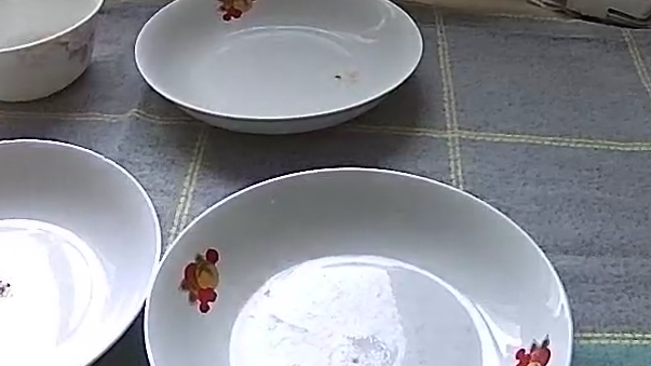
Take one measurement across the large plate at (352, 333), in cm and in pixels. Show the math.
Physical size ≈ 18.1 cm
Opposite edges: (145, 333), (571, 333)
Size in pixels = 571 − 145 = 426 px
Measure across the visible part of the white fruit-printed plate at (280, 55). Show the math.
Physical size ≈ 18.4 cm
Opposite edges: (135, 55), (421, 55)
Size in pixels = 421 − 135 = 286 px
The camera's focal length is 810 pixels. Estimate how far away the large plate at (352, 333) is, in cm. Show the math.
Depth = focal length × physical size ÷ size in pixels = 810 × 18.1 ÷ 426 = 34.4 cm
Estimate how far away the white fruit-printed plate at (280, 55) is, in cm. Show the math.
Depth = focal length × physical size ÷ size in pixels = 810 × 18.4 ÷ 286 = 52.1 cm
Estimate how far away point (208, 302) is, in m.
0.36
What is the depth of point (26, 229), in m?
0.39
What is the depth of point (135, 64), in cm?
53.3
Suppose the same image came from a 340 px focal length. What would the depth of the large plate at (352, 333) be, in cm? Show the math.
Depth = focal length × physical size ÷ size in pixels = 340 × 18.1 ÷ 426 = 14.4 cm
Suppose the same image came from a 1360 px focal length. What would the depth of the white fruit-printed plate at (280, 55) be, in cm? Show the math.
Depth = focal length × physical size ÷ size in pixels = 1360 × 18.4 ÷ 286 = 87.5 cm
